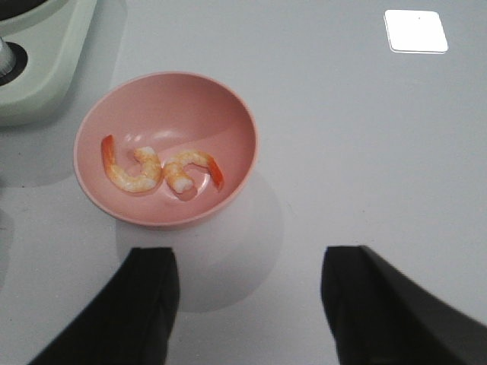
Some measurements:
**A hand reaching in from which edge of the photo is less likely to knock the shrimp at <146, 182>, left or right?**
Right.

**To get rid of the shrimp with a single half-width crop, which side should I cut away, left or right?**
Left.

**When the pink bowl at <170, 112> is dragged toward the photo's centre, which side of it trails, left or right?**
Left.

